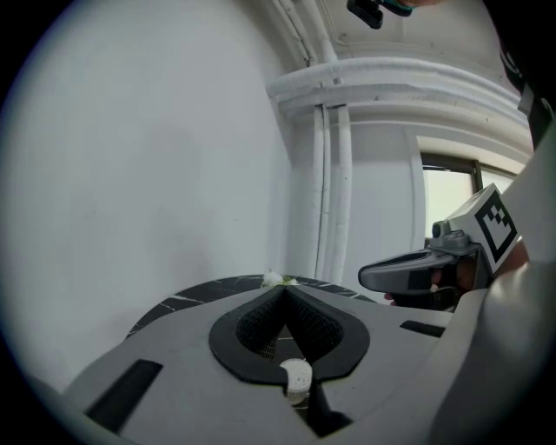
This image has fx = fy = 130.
Operator: Depth of the point at (219,249) from the viewer?
Robot: 22.4 inches
Operator: Is it the point at (233,156) or the point at (339,117) that's farther from the camera?
Robot: the point at (339,117)
Operator: How far off is the point at (231,183) from whoever took this picture?
Robot: 23.9 inches
Operator: How far apart, point to point, are the point at (219,249) and the point at (221,186)?
Robot: 11.3 inches
